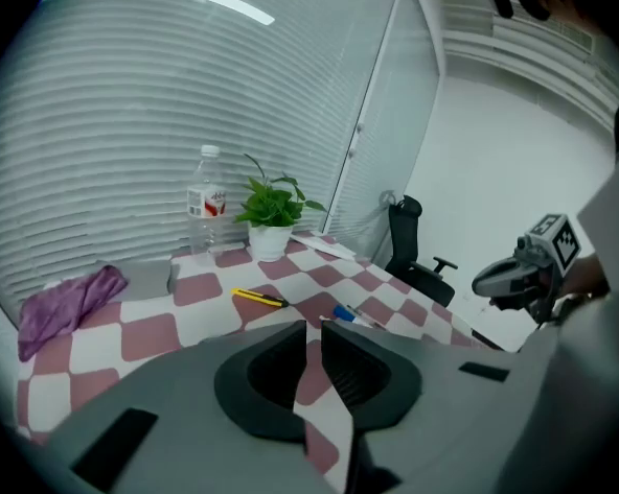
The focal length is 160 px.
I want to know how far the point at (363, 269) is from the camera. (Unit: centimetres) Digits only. 43.6
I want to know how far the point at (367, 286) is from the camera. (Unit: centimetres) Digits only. 36.8
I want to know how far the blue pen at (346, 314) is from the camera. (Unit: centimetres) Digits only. 25.9
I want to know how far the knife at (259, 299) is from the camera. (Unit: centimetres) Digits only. 25.6
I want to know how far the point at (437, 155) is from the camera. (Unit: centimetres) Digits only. 109.3
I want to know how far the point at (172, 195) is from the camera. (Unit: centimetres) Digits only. 26.6
